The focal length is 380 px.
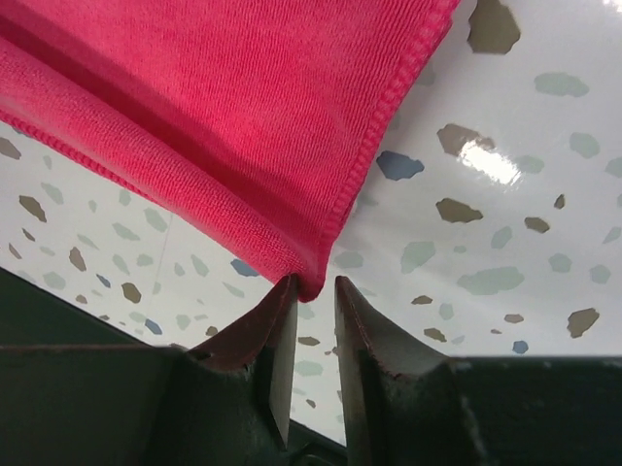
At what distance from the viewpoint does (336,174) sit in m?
0.152

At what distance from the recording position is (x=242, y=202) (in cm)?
16.0

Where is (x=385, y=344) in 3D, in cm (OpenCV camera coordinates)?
(1.4, 2.2, 8.2)

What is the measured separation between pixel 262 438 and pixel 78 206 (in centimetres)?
19.9

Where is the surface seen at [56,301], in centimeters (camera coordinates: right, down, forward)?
(-19.6, 4.7, 28.3)

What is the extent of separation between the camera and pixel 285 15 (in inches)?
4.84

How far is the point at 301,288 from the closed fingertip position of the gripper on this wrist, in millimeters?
9

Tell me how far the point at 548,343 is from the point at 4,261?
354mm

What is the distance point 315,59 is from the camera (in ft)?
0.422

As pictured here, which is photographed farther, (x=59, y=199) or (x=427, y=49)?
(x=59, y=199)

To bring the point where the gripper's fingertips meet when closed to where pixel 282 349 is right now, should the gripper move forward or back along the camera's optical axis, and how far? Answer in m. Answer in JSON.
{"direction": "back", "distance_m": 0.039}

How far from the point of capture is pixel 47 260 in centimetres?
25.9

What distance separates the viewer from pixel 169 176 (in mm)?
151

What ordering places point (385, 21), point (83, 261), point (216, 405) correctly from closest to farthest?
point (216, 405) → point (385, 21) → point (83, 261)

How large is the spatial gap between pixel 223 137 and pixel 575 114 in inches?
5.12

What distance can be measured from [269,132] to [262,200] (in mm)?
30

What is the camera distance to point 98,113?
5.91 inches

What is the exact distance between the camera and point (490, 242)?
0.165 m

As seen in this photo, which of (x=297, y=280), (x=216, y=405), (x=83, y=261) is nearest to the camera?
(x=216, y=405)

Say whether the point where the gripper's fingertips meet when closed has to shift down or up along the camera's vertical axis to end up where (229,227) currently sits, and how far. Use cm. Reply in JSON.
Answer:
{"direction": "up", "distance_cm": 2.2}

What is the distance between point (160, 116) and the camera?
0.513 feet

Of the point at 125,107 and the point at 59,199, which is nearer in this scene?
the point at 125,107

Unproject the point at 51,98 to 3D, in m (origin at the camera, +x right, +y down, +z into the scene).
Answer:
(-0.106, -0.056, 0.149)

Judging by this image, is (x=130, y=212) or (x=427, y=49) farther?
(x=130, y=212)

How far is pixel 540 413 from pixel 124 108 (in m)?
0.174

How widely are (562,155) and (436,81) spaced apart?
5.3 centimetres

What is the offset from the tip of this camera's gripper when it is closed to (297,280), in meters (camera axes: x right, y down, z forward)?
(-0.007, -0.002, 0.002)
